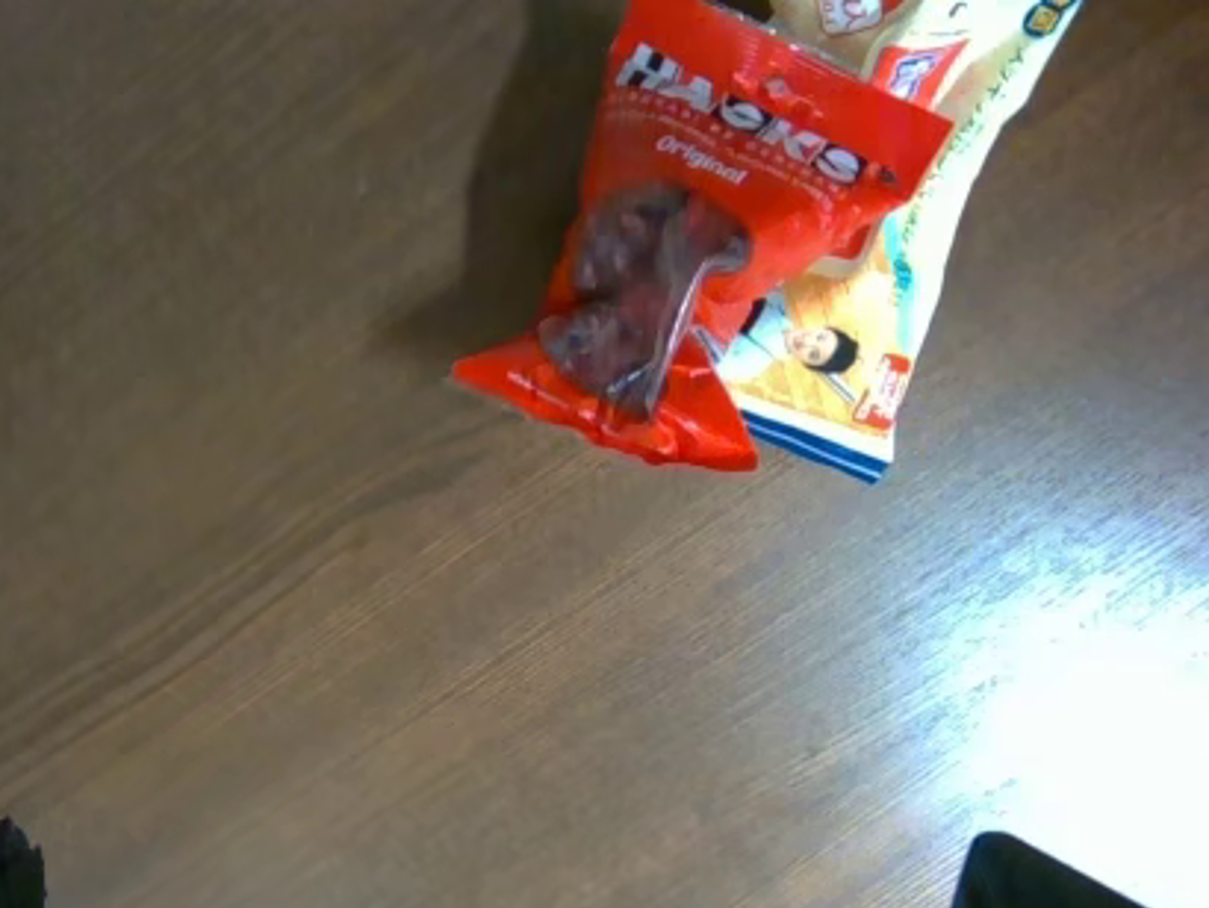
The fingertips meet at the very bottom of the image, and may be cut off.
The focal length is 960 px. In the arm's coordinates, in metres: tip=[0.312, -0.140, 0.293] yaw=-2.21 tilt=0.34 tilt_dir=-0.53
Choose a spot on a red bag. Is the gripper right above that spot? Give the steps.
Red bag: at (753, 157)
Where the gripper would land: (527, 549)
Error right in the image ≈ 0.073 m
Error up in the image ≈ 0.134 m
Image right, in the arm's axes = (cos(yaw), sin(yaw)) = (cos(-2.21), sin(-2.21)) = (-0.597, -0.803)
Image up, in the arm's axes = (-sin(yaw), cos(yaw)) = (0.803, -0.597)
Move = error right × image right + error up × image up = 0.073 × (-0.597, -0.803) + 0.134 × (0.803, -0.597) = (0.064, -0.139) m
Target = tip + move = (0.312, -0.140) + (0.064, -0.139) = (0.376, -0.279) m
Distance to move = √(0.064² + (-0.139)²) = 0.153 m
Lined up (within 0.02 m)? 0.153 ≥ 0.02, so no
